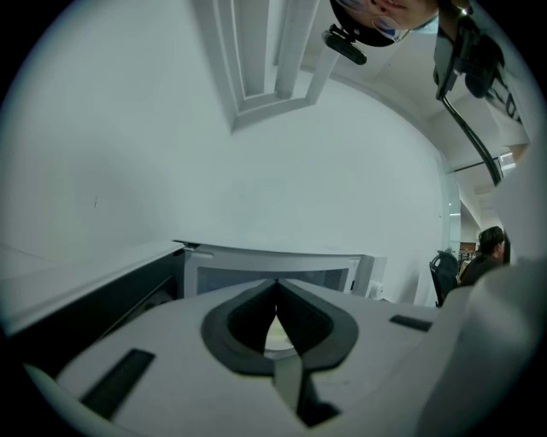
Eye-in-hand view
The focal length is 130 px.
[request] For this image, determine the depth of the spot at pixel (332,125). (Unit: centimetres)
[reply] approximately 79.7 cm
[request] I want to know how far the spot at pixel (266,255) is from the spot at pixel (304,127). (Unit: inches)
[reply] approximately 36.7 in
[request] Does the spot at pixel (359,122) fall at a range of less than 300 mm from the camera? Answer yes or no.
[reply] no
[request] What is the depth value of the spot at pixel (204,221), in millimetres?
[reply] approximately 606 mm
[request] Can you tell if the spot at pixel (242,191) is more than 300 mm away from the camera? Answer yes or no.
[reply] yes
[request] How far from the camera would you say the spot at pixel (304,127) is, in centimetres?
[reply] approximately 77.2 cm
